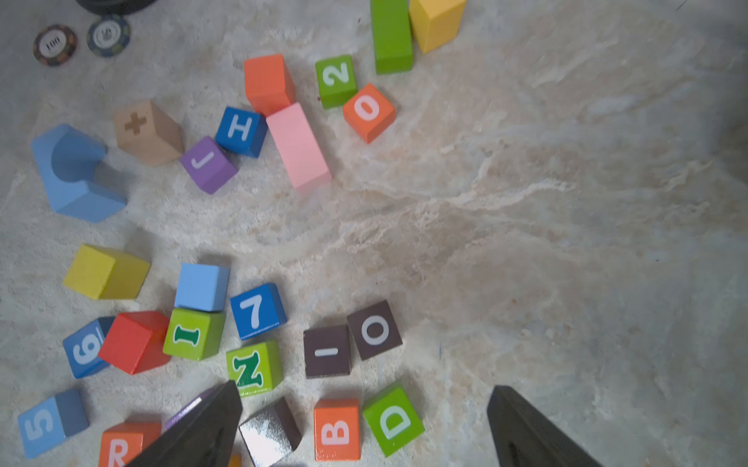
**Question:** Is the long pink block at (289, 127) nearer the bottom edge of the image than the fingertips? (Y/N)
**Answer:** N.

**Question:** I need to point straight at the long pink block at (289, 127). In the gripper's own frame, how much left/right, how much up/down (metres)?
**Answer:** Left 0.060m; up 0.075m.

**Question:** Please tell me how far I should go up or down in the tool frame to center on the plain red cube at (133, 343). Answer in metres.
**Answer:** Down 0.042m.

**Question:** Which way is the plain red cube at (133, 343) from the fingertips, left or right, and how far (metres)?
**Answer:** Left 0.153m.

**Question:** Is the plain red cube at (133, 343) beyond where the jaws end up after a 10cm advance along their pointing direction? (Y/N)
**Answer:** N.

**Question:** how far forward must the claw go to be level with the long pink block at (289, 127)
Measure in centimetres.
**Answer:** 16.1cm.

